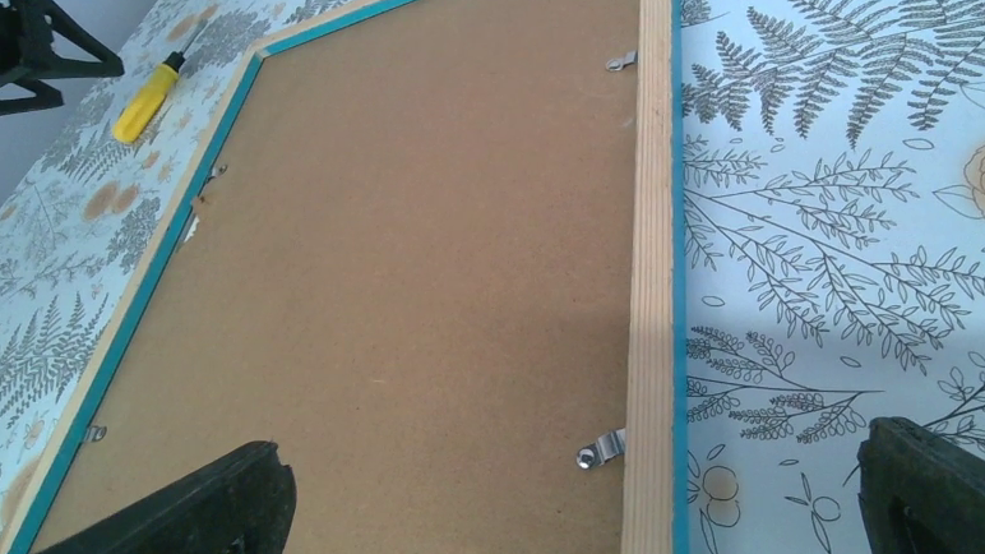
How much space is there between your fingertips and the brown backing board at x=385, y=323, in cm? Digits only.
16.8
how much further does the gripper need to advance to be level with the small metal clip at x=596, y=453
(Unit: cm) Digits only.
6.3
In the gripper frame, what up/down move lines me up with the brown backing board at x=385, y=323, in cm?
down by 5.3
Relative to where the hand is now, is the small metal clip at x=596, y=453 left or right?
right
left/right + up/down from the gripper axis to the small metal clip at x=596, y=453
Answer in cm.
right by 1.4; down by 5.5
